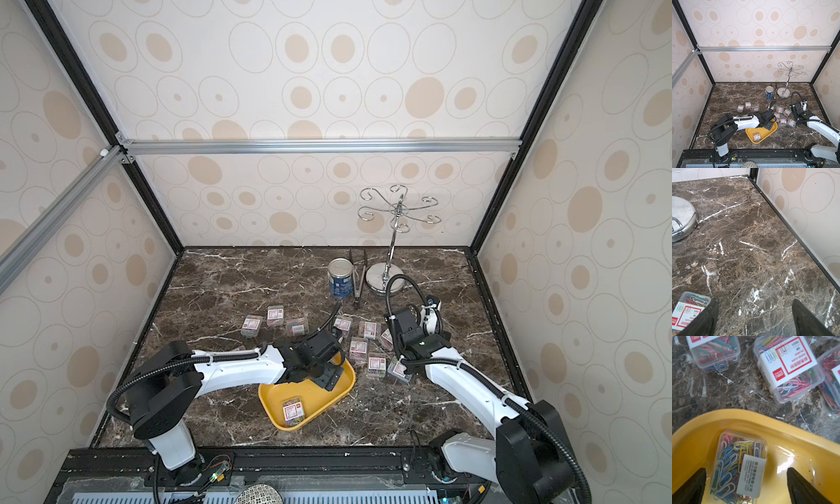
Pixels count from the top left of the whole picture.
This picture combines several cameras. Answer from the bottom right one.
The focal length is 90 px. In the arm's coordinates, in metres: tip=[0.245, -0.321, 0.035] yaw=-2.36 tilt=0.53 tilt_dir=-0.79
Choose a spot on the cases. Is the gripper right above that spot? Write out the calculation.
Cases: at (789, 394)
Where the gripper would land: (746, 472)
Gap right in the picture ≈ 0.046 m
Gap up in the picture ≈ 0.075 m
Picture right, in the arm's axes = (cos(yaw), sin(yaw)) = (cos(-2.36), sin(-2.36)) = (-0.710, -0.704)
Picture up, in the arm's axes = (-sin(yaw), cos(yaw)) = (0.704, -0.710)
Move = gap right × picture right + gap up × picture up = 0.046 × (-0.710, -0.704) + 0.075 × (0.704, -0.710) = (0.020, -0.086) m
New position = tip + move = (0.245, -0.321) + (0.020, -0.086) = (0.265, -0.407) m
Length of the move = √(0.020² + (-0.086)²) = 0.088 m
Lined up (within 0.02 m)? 0.088 ≥ 0.02, so no
